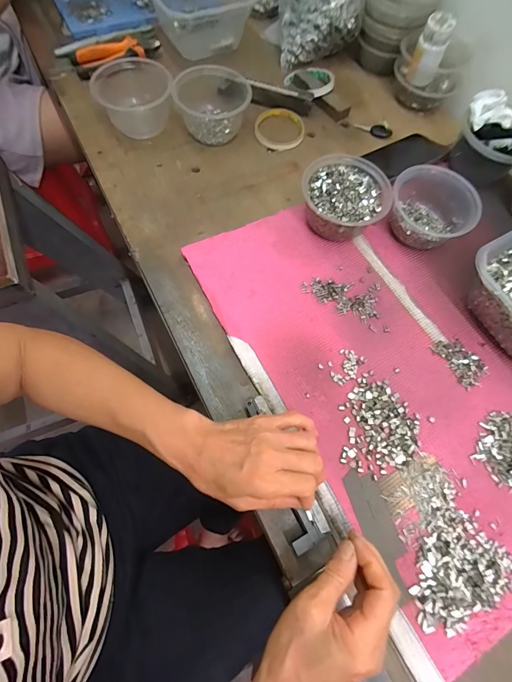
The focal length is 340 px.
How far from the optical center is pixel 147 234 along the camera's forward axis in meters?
0.468

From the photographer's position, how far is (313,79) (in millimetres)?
600

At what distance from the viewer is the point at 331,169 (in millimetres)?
444

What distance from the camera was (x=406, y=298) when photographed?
1.456 feet

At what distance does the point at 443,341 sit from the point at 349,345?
11.9cm

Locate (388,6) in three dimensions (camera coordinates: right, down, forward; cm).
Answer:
(21.3, -54.0, 54.6)

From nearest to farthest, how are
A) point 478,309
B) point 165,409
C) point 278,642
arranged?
1. point 278,642
2. point 165,409
3. point 478,309

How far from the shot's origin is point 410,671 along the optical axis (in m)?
0.301

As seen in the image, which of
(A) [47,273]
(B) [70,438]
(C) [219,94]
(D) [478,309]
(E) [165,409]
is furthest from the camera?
(A) [47,273]

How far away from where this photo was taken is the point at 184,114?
1.736 feet

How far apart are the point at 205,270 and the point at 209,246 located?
4.1 cm

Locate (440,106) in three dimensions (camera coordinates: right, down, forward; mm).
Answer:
(320, -406, 587)

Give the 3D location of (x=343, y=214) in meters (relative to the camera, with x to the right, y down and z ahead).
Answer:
(0.110, -0.159, 0.426)

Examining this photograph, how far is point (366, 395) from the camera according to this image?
0.389 m

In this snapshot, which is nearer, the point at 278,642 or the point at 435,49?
the point at 278,642

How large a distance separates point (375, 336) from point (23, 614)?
1.369ft

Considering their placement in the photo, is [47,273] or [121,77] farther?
[47,273]

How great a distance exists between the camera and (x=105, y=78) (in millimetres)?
535

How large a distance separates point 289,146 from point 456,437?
48.5cm

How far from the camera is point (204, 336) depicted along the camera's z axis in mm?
420

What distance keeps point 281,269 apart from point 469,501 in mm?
337

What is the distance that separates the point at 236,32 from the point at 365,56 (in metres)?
0.237

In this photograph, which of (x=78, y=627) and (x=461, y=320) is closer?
(x=78, y=627)
